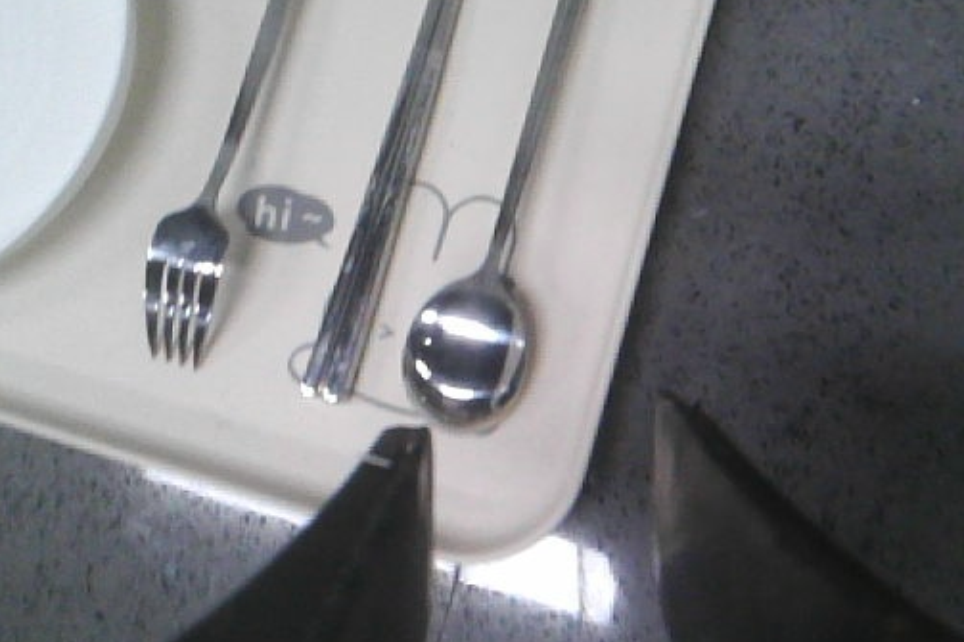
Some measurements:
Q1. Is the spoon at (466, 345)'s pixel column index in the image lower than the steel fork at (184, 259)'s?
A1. no

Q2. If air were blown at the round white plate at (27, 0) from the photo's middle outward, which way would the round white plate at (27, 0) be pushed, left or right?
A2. left

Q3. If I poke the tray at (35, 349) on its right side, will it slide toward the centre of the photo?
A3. no

